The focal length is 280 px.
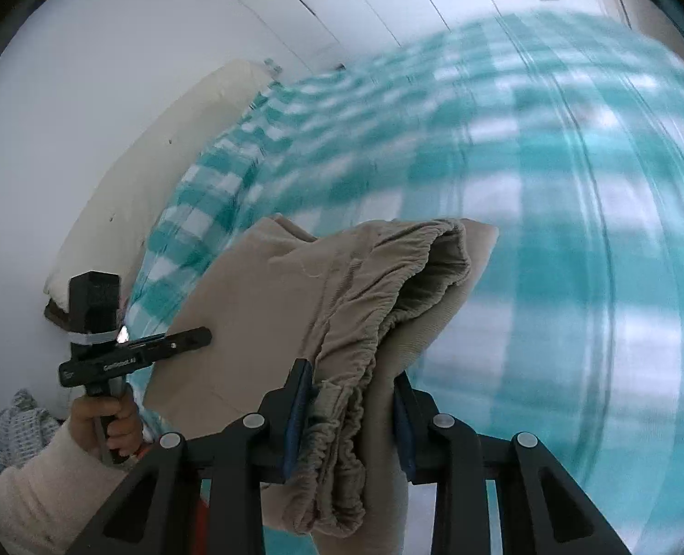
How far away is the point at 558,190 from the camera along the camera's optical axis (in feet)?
0.732

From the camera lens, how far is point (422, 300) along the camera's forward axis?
114 mm

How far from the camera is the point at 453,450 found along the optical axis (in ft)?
0.192

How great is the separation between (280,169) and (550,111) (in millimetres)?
706

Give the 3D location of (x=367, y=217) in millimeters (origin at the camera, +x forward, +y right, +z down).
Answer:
(399, 36, -86)

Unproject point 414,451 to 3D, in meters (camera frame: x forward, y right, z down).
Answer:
(0.064, 0.020, 0.047)

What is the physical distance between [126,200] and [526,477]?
1273 millimetres

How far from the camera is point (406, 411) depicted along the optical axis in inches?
3.18

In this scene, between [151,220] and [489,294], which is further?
[151,220]

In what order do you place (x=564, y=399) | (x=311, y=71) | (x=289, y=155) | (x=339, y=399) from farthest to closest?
(x=311, y=71) → (x=289, y=155) → (x=564, y=399) → (x=339, y=399)

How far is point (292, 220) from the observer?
541 mm

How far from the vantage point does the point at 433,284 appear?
0.116 metres

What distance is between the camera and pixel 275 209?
2.042 feet

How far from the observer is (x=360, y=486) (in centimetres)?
8.3

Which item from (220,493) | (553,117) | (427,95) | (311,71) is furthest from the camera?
(311,71)

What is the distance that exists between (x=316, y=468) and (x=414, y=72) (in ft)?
3.010

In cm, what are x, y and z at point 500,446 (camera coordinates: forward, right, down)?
(6.1, 4.6, 4.8)

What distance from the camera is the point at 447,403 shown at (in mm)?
197

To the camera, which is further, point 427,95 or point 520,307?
point 427,95

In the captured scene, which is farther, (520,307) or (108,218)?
(108,218)

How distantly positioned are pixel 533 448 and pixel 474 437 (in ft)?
0.061

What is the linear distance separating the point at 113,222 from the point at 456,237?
1197 millimetres

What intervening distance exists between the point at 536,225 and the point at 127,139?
1414 millimetres
